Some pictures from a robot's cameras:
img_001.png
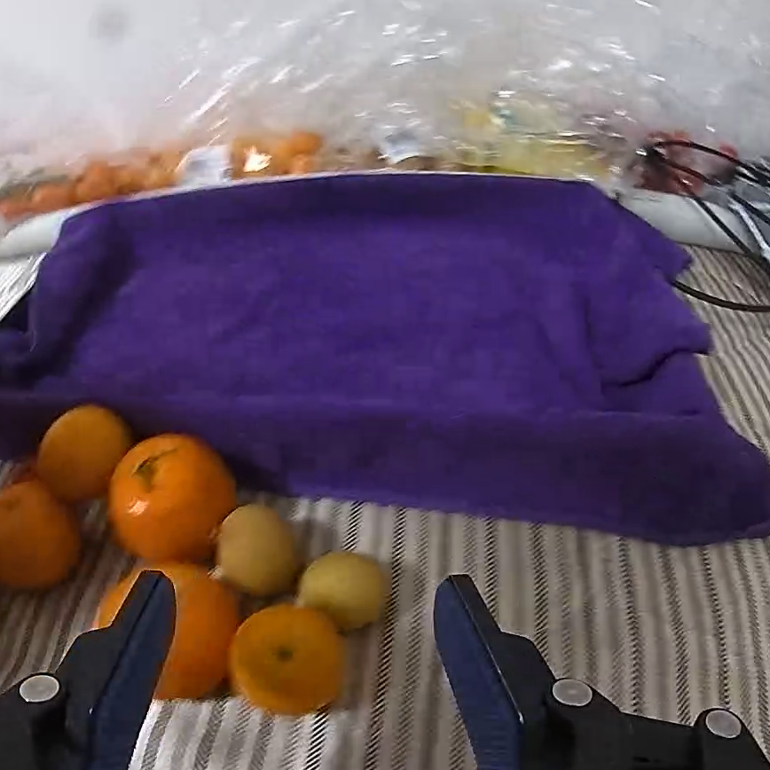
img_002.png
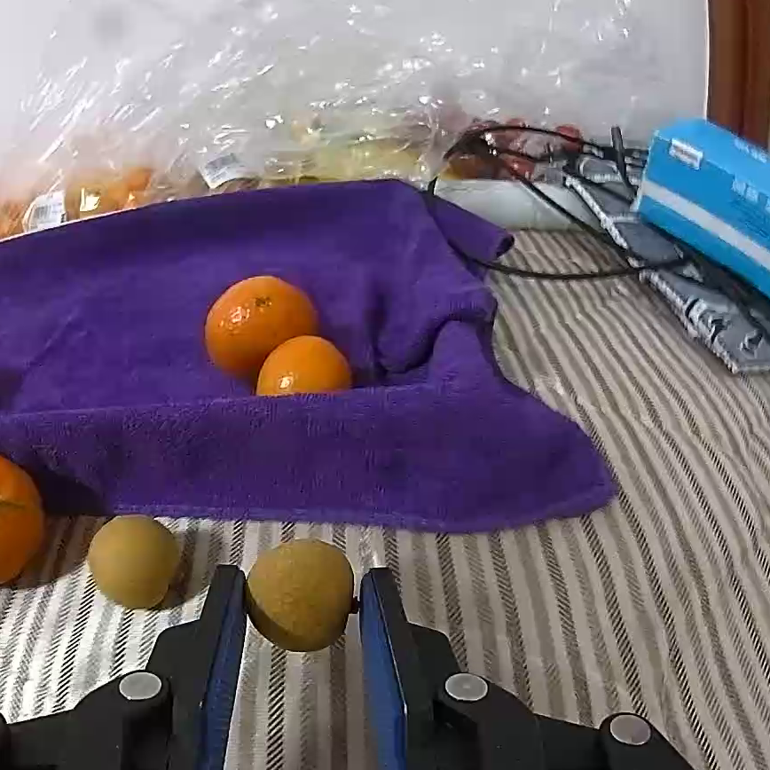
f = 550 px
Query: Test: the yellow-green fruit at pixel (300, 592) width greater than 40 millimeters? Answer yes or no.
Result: No
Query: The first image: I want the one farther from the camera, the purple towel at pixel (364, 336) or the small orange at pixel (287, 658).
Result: Farther: the purple towel
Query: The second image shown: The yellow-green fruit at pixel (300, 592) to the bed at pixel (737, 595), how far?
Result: Best guess: 136 millimeters.
